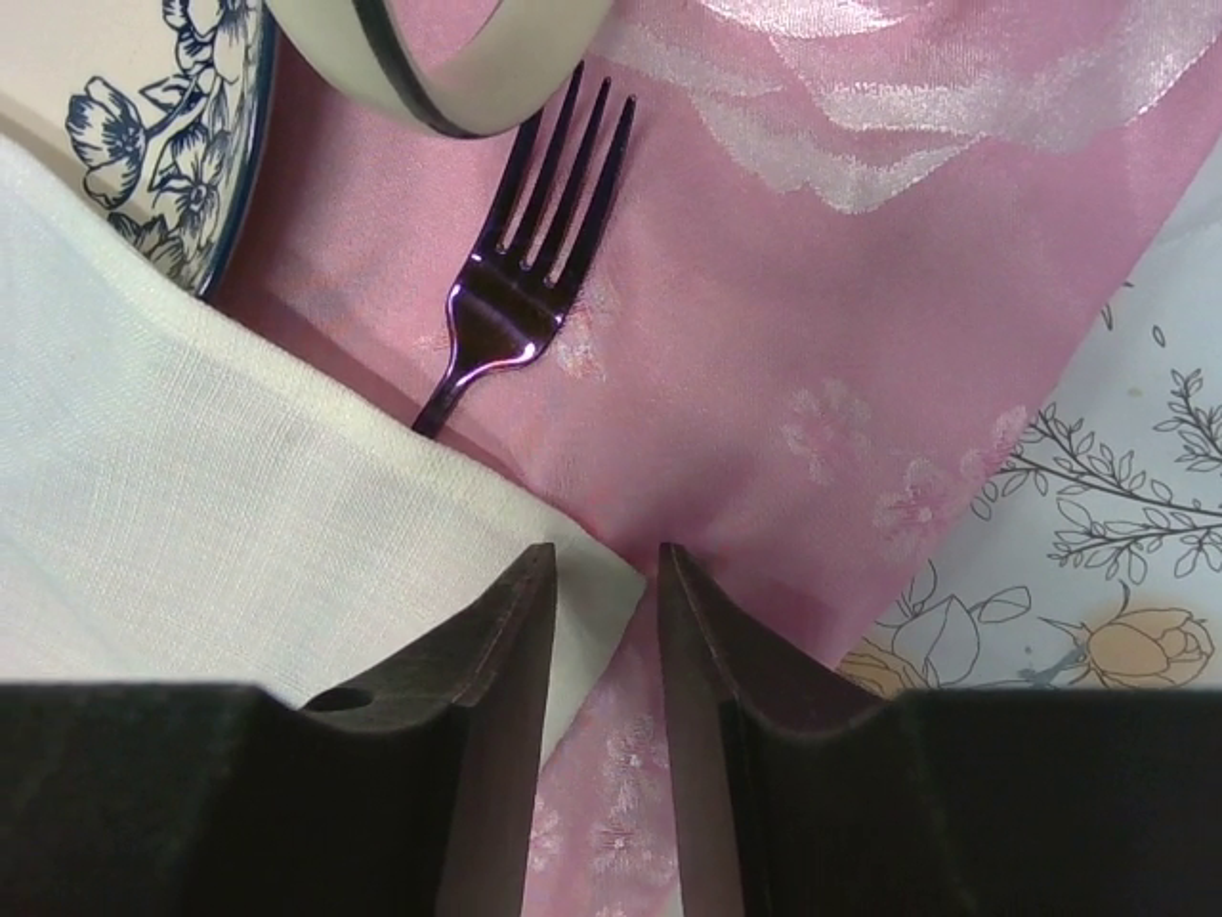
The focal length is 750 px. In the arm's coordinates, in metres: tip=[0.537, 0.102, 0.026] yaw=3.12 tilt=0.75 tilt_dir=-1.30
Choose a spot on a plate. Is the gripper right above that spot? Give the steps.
Plate: pixel (138, 96)
Where the gripper would land: (607, 560)
Error right in the picture ≈ -0.100 m
Error up in the picture ≈ 0.095 m
Picture right, in the arm's axes = (cos(yaw), sin(yaw)) = (cos(3.12), sin(3.12)) = (-1.000, 0.022)
Picture up, in the arm's axes = (-sin(yaw), cos(yaw)) = (-0.022, -1.000)
Move = error right · picture right + error up · picture up = -0.100 · (-1.000, 0.022) + 0.095 · (-0.022, -1.000) = (0.098, -0.097) m
Goal = tip + move = (0.537, 0.102) + (0.098, -0.097) = (0.635, 0.005) m
Length of the move = √(0.098² + (-0.097)²) = 0.138 m
Lined up (within 0.02 m)? 0.138 ≥ 0.02, so no
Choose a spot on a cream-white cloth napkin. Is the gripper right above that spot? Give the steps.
Cream-white cloth napkin: pixel (218, 516)
Where the gripper would land: (607, 560)
Error right in the picture ≈ -0.091 m
Error up in the picture ≈ 0.004 m
Picture right, in the arm's axes = (cos(yaw), sin(yaw)) = (cos(3.12), sin(3.12)) = (-1.000, 0.022)
Picture up, in the arm's axes = (-sin(yaw), cos(yaw)) = (-0.022, -1.000)
Move = error right · picture right + error up · picture up = -0.091 · (-1.000, 0.022) + 0.004 · (-0.022, -1.000) = (0.091, -0.006) m
Goal = tip + move = (0.537, 0.102) + (0.091, -0.006) = (0.628, 0.096) m
Length of the move = √(0.091² + (-0.006)²) = 0.091 m
Lined up (within 0.02 m)? 0.091 ≥ 0.02, so no
